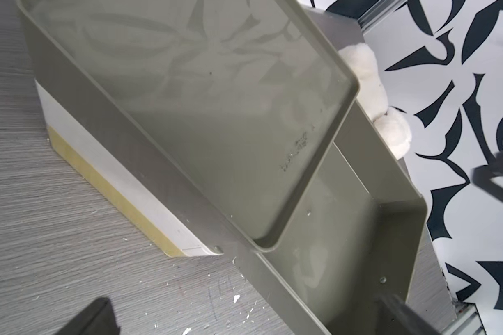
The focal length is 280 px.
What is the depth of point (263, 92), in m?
0.215
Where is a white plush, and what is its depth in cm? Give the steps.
Pixel: (390, 123)
Opposite edges: (350, 46), (403, 155)
Size in the image = √((403 − 350)² + (155 − 46)²) = 121 px
Physical size ≈ 21.7 cm
Distance from the camera = focal length × physical size / size in the image = 280 × 21.7 / 121 = 50.2 cm
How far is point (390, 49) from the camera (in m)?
0.775
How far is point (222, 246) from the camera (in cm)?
19.9
